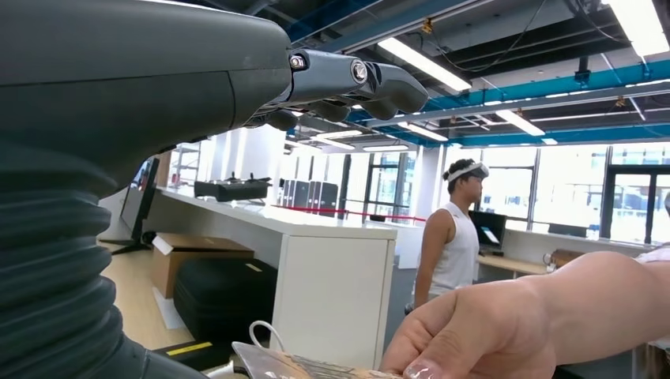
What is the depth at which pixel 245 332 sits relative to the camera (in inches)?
25.03

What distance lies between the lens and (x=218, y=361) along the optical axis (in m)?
0.551
